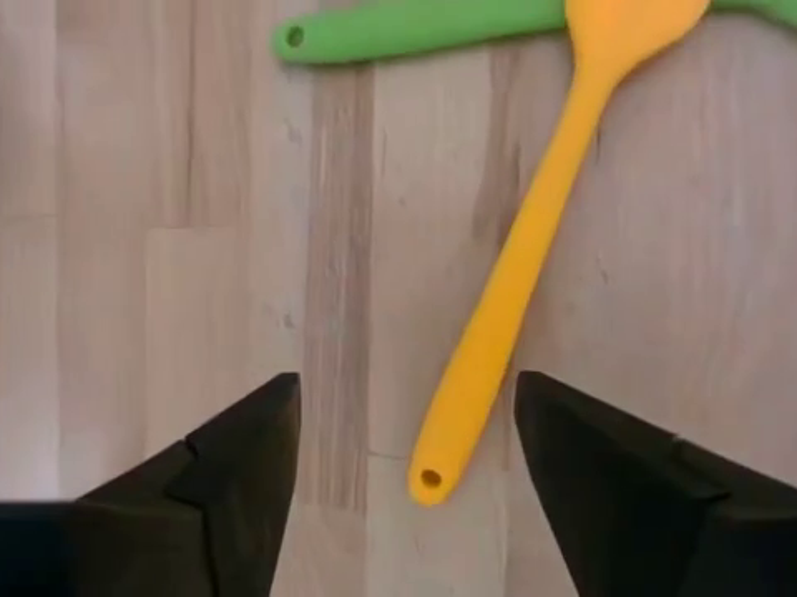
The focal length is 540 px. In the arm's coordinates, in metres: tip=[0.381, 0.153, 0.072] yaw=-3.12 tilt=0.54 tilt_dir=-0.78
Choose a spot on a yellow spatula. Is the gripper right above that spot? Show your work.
Yellow spatula: pixel (623, 30)
Where the gripper would land: (463, 367)
Error right in the picture ≈ 0.045 m
Error up in the picture ≈ 0.094 m
Picture right, in the arm's axes = (cos(yaw), sin(yaw)) = (cos(-3.12), sin(-3.12)) = (-1.000, -0.022)
Picture up, in the arm's axes = (-sin(yaw), cos(yaw)) = (0.022, -1.000)
Move = error right · picture right + error up · picture up = 0.045 · (-1.000, -0.022) + 0.094 · (0.022, -1.000) = (-0.043, -0.095) m
New position = tip + move = (0.381, 0.153) + (-0.043, -0.095) = (0.338, 0.058) m
Length of the move = √((-0.043)² + (-0.095)²) = 0.104 m
Lined up (within 0.02 m)? 0.104 ≥ 0.02, so no
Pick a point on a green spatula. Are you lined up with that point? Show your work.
Green spatula: pixel (387, 27)
Where the gripper would land: (463, 367)
Error right in the picture ≈ -0.023 m
Error up in the picture ≈ 0.108 m
Picture right, in the arm's axes = (cos(yaw), sin(yaw)) = (cos(-3.12), sin(-3.12)) = (-1.000, -0.022)
Picture up, in the arm's axes = (-sin(yaw), cos(yaw)) = (0.022, -1.000)
Move = error right · picture right + error up · picture up = -0.023 · (-1.000, -0.022) + 0.108 · (0.022, -1.000) = (0.025, -0.107) m
New position = tip + move = (0.381, 0.153) + (0.025, -0.107) = (0.406, 0.046) m
Length of the move = √(0.025² + (-0.107)²) = 0.110 m
Lined up (within 0.02 m)? 0.110 ≥ 0.02, so no
